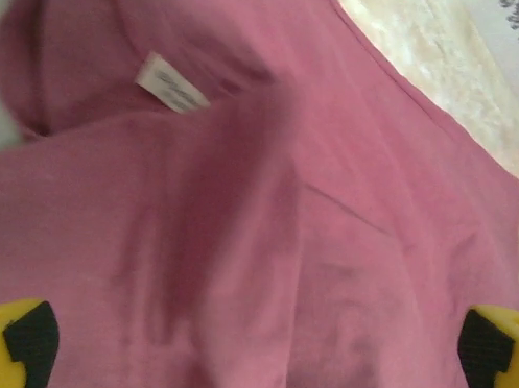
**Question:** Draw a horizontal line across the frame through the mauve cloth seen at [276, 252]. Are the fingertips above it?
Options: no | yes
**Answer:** no

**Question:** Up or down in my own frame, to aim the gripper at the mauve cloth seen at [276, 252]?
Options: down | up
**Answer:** down

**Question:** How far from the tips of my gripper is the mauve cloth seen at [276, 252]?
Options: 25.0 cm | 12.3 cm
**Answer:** 12.3 cm

